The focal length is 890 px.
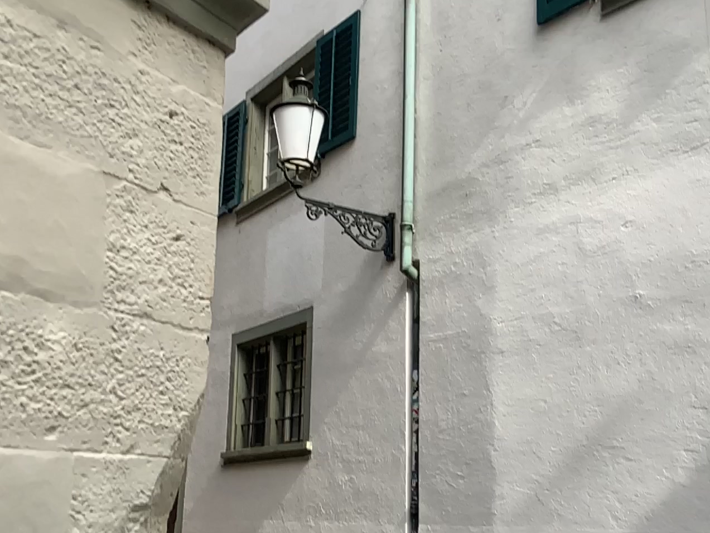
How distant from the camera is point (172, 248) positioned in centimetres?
205

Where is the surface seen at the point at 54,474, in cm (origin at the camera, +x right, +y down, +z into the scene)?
(-57, 40, 171)

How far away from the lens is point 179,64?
2.16 metres

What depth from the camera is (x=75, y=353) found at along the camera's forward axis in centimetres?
179

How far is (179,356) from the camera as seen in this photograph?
202cm

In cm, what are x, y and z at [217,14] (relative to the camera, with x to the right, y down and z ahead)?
(-34, -63, 226)

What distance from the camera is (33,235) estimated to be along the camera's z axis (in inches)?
69.1

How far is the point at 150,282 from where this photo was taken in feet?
6.50

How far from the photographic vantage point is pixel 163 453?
6.31ft

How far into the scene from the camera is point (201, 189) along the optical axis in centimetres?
215

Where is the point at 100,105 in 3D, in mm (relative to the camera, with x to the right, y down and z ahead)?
(-542, -341, 1936)

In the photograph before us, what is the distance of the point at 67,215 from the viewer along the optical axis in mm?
1823
